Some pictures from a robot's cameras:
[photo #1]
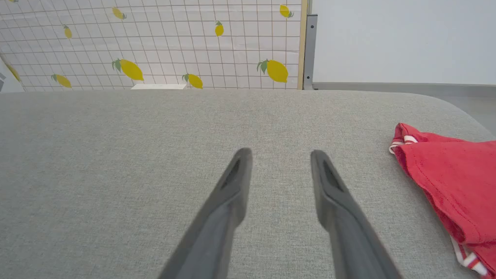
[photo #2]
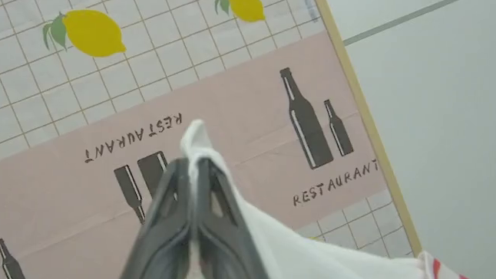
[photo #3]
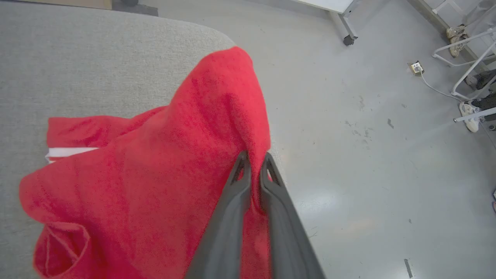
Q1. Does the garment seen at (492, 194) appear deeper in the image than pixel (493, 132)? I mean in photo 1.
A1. No

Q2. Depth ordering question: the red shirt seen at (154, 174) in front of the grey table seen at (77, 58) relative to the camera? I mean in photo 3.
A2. Yes

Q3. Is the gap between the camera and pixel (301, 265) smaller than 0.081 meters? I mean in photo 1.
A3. No

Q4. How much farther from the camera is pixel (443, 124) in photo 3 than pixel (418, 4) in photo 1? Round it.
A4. 0.34 meters

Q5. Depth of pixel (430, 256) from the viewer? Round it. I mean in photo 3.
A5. 0.78 meters

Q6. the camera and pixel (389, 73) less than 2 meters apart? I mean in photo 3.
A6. Yes

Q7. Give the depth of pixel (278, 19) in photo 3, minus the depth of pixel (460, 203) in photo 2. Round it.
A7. 0.18 meters

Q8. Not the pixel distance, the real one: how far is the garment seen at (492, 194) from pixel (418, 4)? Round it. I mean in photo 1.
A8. 0.98 meters

